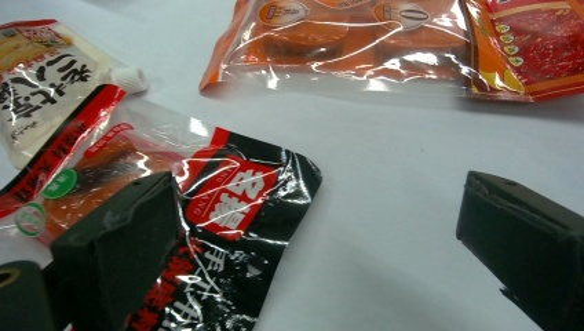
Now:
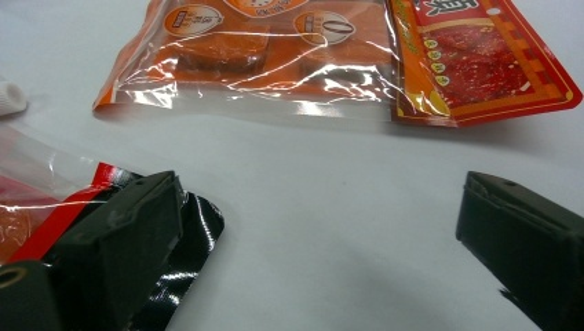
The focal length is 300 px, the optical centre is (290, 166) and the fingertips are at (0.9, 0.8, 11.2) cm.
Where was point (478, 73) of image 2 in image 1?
[554, 53]
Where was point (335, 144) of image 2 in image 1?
[413, 117]
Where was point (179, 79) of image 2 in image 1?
[272, 62]
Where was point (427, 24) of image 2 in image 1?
[498, 10]
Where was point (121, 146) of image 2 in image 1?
[225, 118]
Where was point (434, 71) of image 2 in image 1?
[507, 52]
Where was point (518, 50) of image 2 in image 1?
out of view
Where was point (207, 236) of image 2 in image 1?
[305, 190]
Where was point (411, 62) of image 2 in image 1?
[484, 45]
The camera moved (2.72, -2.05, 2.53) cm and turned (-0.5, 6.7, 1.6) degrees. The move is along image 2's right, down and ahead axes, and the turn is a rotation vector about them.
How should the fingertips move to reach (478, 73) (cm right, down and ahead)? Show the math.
Same point in image 1: (554, 53)
Lens distortion: small
Without the rotation = (554, 53) rotated by (0.5, -6.7, -1.6) degrees = (495, 54)
Disparity in y = 54 - 73 = -19 px
Pixels from centre = 54 - 166 = -112 px
Depth = (focal length * move down - pixels from centre * move ahead) / disparity = (300 * (-2.05) - (-112) * 2.53) / (-19) = (-615 - (-283.36)) / (-19) = -331.64 / (-19) = 17.5 cm
Right of the camera = (x - centre x) * depth / focal length = (478 - 290) * 17.5 / 300 = 11.0 cm
Down from the camera = (y - centre y) * depth / focal length = (73 - 166) * 17.5 / 300 = -5.4 cm
From the fingertips = (right, down, depth) - fingertips = (11.0, -5.4, 17.5) - (0.9, 0.8, 11.2) = (10.1, -6.2, 6.3) cm
Would closing now pinch that exact spot? no
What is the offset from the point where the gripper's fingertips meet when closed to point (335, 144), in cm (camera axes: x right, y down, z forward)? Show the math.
Same point in image 1: (413, 117)
Lens distortion: small
Without the rotation = (413, 117) rotated by (0.5, -6.7, -1.6) degrees = (373, 113)
Disparity in x = 373 - 335 = 38 px
Pixels from centre = 373 - 290 = 83 px
Depth = (focal length * move right - pixels from centre * move ahead) / disparity = (300 * 2.72 - 83 * 2.53) / 38 = (816 - 209.99) / 38 = 606.01 / 38 = 15.9 cm
Right of the camera = (x - centre x) * depth / focal length = (335 - 290) * 15.9 / 300 = 2.4 cm
Down from the camera = (y - centre y) * depth / focal length = (144 - 166) * 15.9 / 300 = -1.2 cm
From the fingertips = (right, down, depth) - fingertips = (2.4, -1.2, 15.9) - (0.9, 0.8, 11.2) = (1.5, -2.0, 4.7) cm
Would closing now pinch that exact spot? no
